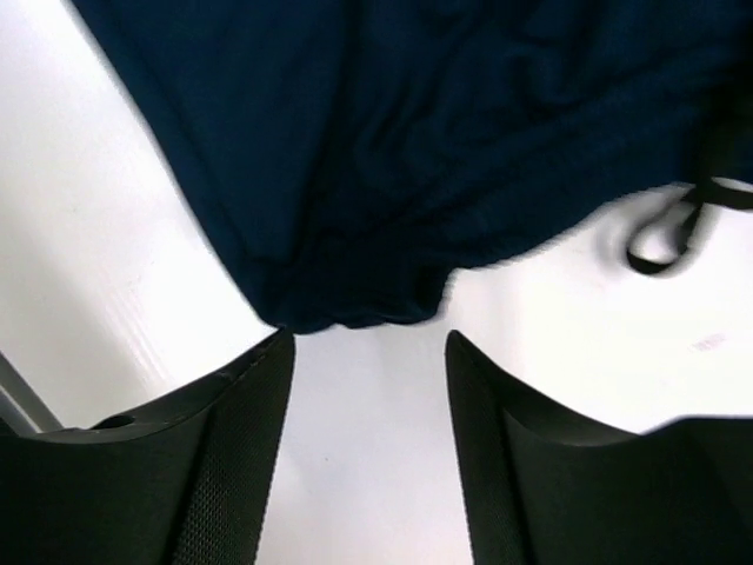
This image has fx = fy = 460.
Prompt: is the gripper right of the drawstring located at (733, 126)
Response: no

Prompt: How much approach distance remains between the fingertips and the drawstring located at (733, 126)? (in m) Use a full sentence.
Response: The remaining forward travel before the fingers are even with the drawstring located at (733, 126) is 0.081 meters.

